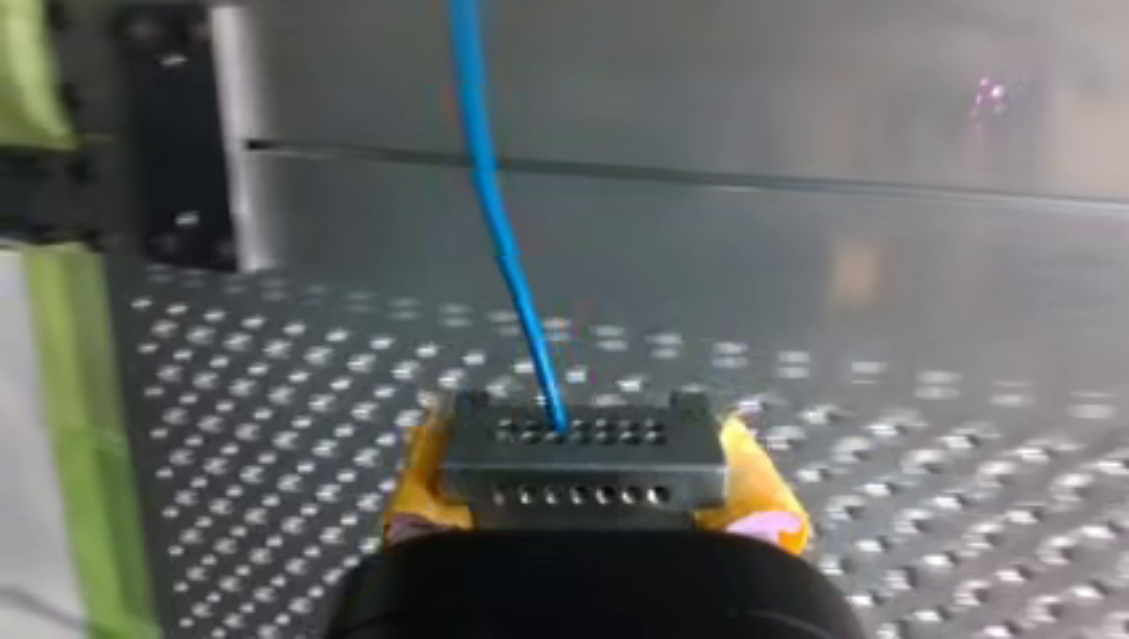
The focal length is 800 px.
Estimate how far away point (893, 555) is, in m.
0.253
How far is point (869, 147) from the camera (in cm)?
22.5
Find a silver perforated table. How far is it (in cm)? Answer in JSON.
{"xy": [933, 400], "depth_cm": 23.6}
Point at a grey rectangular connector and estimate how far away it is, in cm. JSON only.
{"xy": [584, 445], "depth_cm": 11.7}
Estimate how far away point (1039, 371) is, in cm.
22.4
